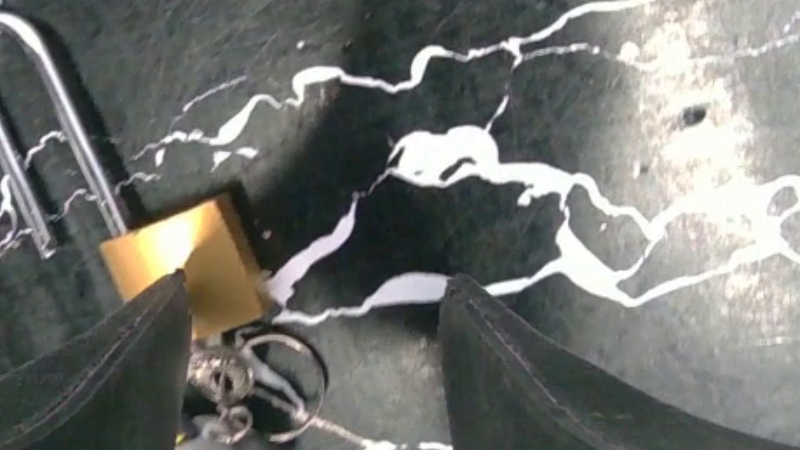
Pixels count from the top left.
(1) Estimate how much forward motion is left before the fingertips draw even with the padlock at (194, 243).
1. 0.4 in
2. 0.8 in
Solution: 1
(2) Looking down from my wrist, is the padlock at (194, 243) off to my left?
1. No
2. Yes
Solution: 2
